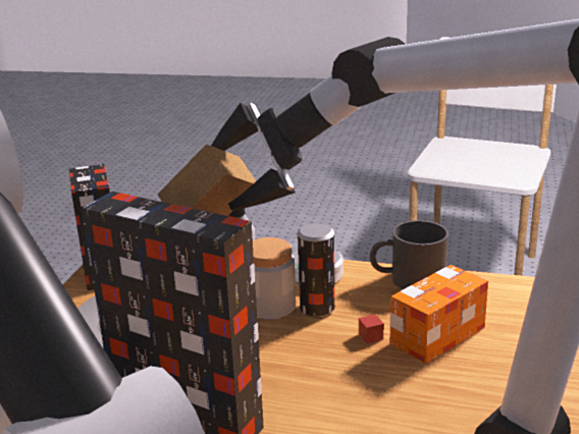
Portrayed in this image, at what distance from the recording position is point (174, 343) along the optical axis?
91.4cm

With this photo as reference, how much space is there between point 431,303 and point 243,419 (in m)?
0.311

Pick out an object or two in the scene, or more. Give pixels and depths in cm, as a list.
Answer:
- jar [274, 278]: 115.8 cm
- box [180, 306]: 88.4 cm
- cube [371, 328]: 112.6 cm

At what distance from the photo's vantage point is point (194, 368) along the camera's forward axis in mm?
914

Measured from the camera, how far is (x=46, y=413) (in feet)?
1.540

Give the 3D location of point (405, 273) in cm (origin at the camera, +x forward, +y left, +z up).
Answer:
(124.8, -17.7, -8.7)

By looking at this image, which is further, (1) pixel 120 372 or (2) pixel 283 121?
(1) pixel 120 372

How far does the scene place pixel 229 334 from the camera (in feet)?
2.833

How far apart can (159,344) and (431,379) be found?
36.5cm

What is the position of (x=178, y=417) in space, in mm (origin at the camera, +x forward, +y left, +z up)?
(480, 66, -120)

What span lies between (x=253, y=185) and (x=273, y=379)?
28.5 centimetres

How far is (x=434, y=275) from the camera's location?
3.758 feet

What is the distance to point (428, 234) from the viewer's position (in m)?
1.295

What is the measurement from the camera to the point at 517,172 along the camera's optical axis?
2.836 m

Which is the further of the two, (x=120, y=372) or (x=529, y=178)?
(x=529, y=178)

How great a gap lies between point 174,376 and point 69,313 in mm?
451

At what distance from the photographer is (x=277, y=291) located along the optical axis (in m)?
1.169
